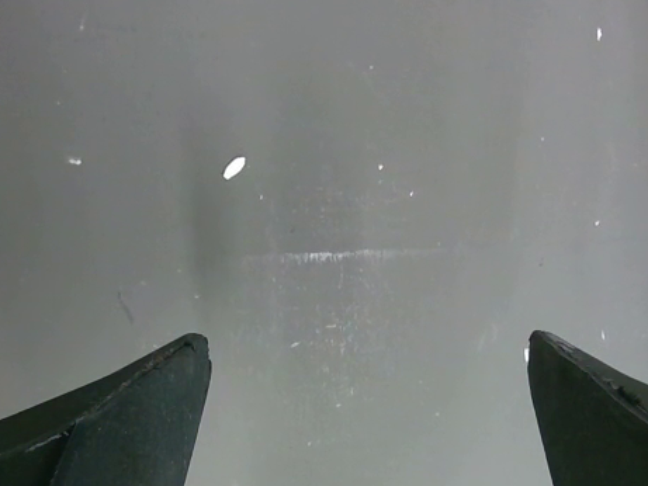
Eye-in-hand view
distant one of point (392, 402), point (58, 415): point (392, 402)
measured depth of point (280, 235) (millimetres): 248
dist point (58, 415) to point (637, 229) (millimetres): 340
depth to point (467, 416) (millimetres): 298
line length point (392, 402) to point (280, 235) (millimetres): 107
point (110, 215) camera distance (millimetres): 223
